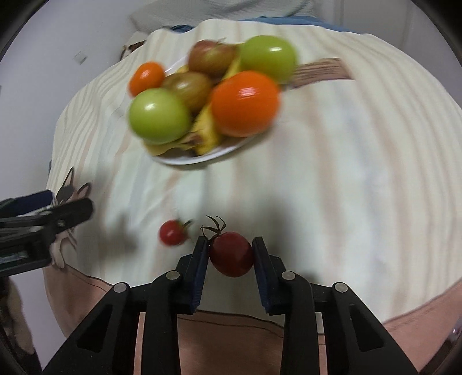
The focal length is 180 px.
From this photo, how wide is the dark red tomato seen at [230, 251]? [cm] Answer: Roughly 2.6 centimetres.
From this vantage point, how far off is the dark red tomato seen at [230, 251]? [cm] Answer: Around 10.6 centimetres.
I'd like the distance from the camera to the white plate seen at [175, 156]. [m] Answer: 0.182 metres from the camera.
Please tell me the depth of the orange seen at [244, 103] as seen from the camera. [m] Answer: 0.121 metres from the camera.
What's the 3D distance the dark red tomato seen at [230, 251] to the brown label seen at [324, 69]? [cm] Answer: 21.0 centimetres or so.
